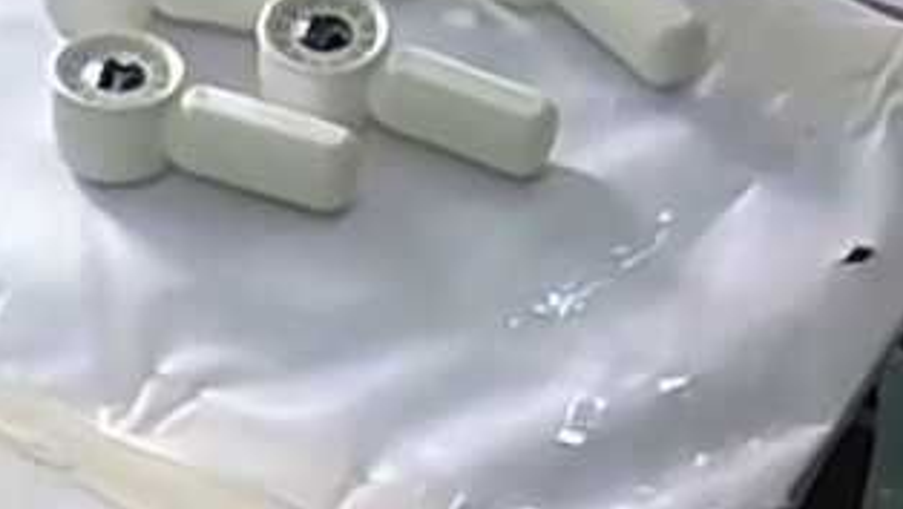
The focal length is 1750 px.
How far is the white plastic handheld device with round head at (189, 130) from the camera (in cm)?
60.7
